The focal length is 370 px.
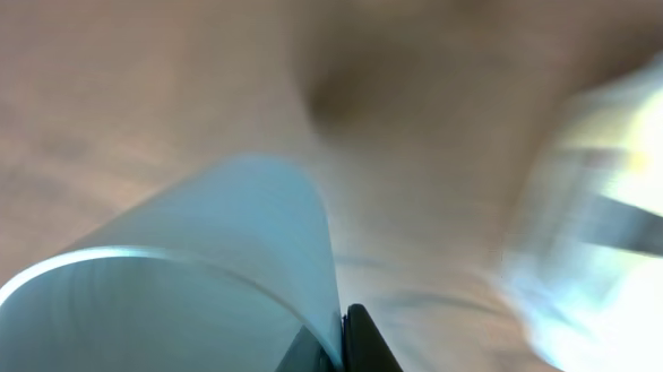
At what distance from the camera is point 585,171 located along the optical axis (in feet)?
0.846

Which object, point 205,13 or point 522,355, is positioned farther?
point 522,355

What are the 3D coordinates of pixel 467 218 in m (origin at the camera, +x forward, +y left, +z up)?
(0.298, -0.111, -0.027)

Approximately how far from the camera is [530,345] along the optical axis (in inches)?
12.12

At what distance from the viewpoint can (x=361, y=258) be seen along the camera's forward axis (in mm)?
302

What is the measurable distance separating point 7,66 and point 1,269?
168 mm

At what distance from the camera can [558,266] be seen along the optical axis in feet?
0.838

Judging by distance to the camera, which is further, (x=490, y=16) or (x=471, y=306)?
(x=471, y=306)

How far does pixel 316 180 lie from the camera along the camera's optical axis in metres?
0.296

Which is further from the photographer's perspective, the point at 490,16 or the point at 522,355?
the point at 522,355

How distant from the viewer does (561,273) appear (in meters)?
0.253

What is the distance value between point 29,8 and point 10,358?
12.66 inches

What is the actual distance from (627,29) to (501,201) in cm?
16.3

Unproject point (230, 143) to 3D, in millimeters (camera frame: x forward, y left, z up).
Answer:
(294, 81, 34)

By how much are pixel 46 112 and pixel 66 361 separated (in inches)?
11.24

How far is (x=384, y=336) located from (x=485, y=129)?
19.0cm

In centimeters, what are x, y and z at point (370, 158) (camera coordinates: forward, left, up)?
(29.5, -3.1, 2.2)

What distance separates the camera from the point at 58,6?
0.938 ft

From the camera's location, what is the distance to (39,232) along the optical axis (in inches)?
11.88

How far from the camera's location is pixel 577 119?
29.0 centimetres

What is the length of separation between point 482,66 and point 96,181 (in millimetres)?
323
